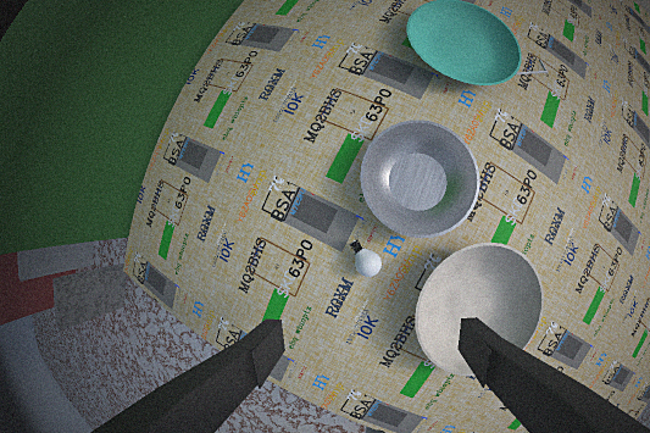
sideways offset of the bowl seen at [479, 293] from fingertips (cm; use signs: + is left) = -12.2
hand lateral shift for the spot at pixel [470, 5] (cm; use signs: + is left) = -12.8
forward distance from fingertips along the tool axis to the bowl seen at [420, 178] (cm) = 14.1
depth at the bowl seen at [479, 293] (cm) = 27.4
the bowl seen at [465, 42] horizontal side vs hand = right
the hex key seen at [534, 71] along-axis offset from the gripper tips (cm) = 13.4
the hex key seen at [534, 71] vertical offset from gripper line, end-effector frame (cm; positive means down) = -27.1
